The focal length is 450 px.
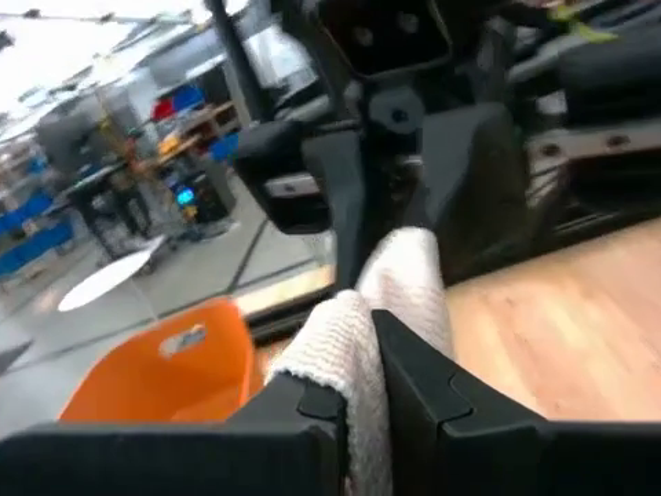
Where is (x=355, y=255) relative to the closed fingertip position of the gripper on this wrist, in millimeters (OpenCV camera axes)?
(1, -17, 47)

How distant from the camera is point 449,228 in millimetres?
153

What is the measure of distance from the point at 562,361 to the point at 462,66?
30.7 cm

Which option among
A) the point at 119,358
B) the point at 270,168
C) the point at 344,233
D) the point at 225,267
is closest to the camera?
the point at 344,233

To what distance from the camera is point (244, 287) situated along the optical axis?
282.5cm

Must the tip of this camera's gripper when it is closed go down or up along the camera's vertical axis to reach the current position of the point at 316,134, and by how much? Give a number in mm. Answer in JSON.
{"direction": "up", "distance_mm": 70}

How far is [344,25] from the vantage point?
0.179 meters

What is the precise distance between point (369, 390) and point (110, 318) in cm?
368.6

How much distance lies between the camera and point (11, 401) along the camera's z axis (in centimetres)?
274.1

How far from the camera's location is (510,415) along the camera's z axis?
5.9cm

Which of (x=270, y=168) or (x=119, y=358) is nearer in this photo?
(x=270, y=168)

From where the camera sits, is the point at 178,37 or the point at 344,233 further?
the point at 178,37

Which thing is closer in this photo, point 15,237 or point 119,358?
point 119,358

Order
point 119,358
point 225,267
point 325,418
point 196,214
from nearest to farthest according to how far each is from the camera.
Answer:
point 325,418
point 119,358
point 225,267
point 196,214

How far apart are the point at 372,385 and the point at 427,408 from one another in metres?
0.017

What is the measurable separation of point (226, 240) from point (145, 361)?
3406 millimetres

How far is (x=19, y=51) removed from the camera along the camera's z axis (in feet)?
13.181

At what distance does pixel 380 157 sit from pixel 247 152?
69 mm

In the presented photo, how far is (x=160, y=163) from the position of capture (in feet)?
13.331

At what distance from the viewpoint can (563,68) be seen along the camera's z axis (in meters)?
0.150

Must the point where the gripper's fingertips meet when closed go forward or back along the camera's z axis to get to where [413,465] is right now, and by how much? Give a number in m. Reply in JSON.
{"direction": "back", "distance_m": 0.041}

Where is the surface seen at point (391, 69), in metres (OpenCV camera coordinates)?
(0.026, -0.075, 0.189)

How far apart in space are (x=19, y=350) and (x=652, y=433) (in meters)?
4.383

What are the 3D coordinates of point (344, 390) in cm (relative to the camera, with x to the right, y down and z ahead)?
(0.2, 2.2, 6.7)

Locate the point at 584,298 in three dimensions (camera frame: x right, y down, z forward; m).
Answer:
(0.249, 0.049, 0.441)

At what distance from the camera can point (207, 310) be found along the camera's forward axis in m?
0.509

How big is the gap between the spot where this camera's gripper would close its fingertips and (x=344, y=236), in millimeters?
58
